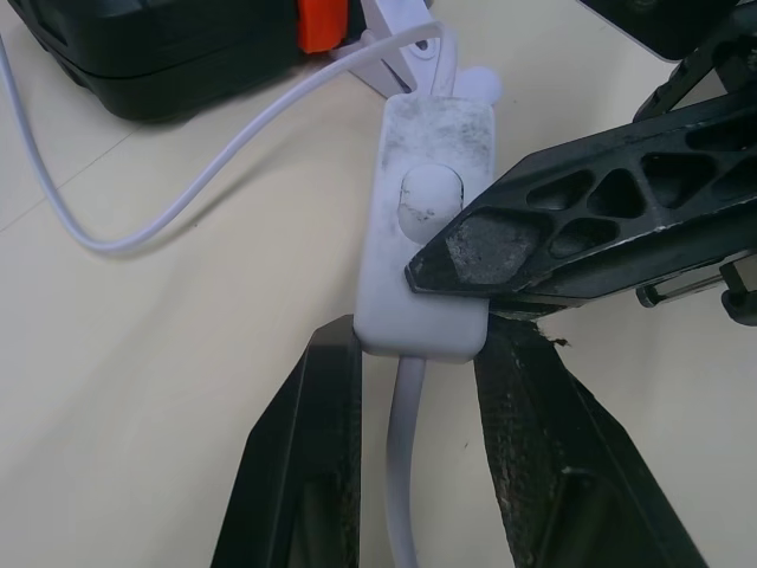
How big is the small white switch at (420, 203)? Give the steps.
True size ≈ 1.5 cm
Edges: (399, 225), (454, 170)
Size in the image = sqrt((454 - 399)^2 + (225 - 170)^2) = 78 px
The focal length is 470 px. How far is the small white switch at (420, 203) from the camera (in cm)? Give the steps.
Depth = focal length * true size / size in the image = 470 * 1.5 / 78 = 9.0 cm
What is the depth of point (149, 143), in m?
0.25
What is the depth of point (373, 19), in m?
0.25
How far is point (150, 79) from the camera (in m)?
0.23
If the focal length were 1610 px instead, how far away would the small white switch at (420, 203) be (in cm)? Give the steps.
Depth = focal length * true size / size in the image = 1610 * 1.5 / 78 = 31.0 cm
